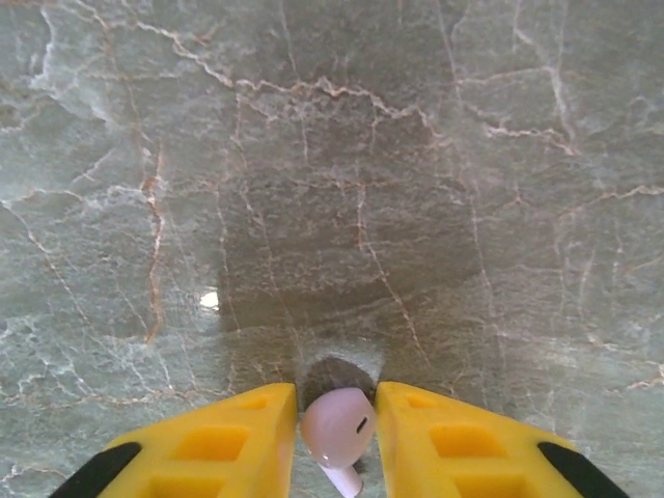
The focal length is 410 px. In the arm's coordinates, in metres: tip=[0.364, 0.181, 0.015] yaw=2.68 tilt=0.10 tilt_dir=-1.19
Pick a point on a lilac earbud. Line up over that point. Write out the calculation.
Lilac earbud: pixel (334, 427)
Where the gripper would land: (337, 398)
Offset right in the image ≈ 0.000 m
Offset up in the image ≈ 0.001 m
Image right, in the arm's axes = (cos(yaw), sin(yaw)) = (cos(2.68), sin(2.68)) = (-0.895, 0.445)
Image up, in the arm's axes = (-sin(yaw), cos(yaw)) = (-0.445, -0.895)
Move = offset right * image right + offset up * image up = 0.000 * (-0.895, 0.445) + 0.001 * (-0.445, -0.895) = (0.000, -0.001) m
New position = tip + move = (0.364, 0.181) + (0.000, -0.001) = (0.364, 0.180) m
Distance to move = sqrt(0.000^2 + (-0.001)^2) = 0.001 m
Lined up before the move (within 0.02 m)? 0.001 < 0.02, so yes
